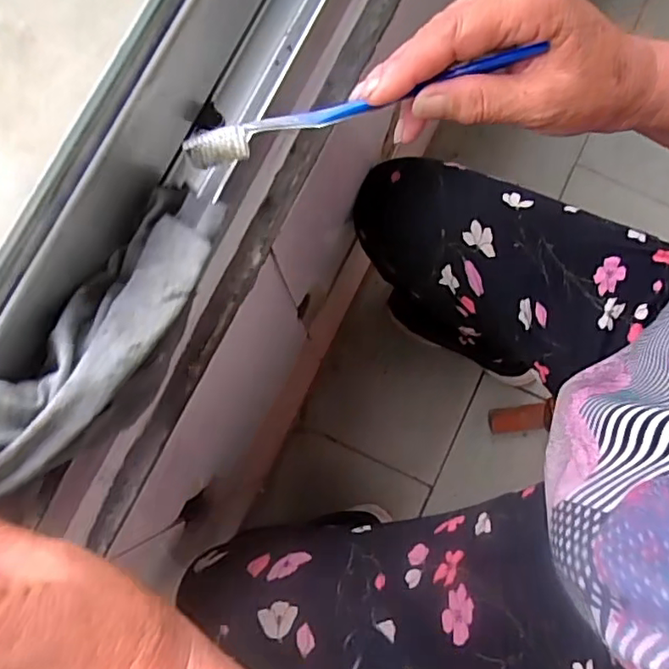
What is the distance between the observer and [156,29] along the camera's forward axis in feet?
0.923

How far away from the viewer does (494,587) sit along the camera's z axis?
45.2cm

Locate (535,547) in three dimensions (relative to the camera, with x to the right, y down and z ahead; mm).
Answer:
(170, 179, 479)

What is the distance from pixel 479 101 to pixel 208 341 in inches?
7.78

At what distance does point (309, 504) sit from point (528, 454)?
0.348 meters

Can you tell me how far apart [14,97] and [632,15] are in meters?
1.279

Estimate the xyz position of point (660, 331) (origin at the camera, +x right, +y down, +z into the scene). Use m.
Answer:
(0.236, -0.001, 0.406)

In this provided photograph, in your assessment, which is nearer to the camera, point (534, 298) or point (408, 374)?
point (534, 298)

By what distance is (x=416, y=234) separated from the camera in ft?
1.747

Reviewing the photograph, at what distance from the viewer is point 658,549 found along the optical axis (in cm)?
27.1

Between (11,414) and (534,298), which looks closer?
(11,414)

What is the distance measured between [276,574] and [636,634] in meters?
0.261

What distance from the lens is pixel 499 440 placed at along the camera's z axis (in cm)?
91.1

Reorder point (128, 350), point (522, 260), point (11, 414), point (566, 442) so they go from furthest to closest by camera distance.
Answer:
1. point (522, 260)
2. point (566, 442)
3. point (128, 350)
4. point (11, 414)

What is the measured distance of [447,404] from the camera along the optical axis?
92.5 cm

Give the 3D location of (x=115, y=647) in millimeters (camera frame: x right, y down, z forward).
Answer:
(-77, 112, 217)

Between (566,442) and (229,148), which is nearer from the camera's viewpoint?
(229,148)

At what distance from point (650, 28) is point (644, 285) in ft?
3.175

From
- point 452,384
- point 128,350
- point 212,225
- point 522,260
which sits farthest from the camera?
point 452,384

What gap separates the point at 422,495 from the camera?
898mm

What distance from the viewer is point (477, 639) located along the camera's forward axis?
1.422ft

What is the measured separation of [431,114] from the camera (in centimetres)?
27.2

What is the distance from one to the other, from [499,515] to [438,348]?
1.504ft
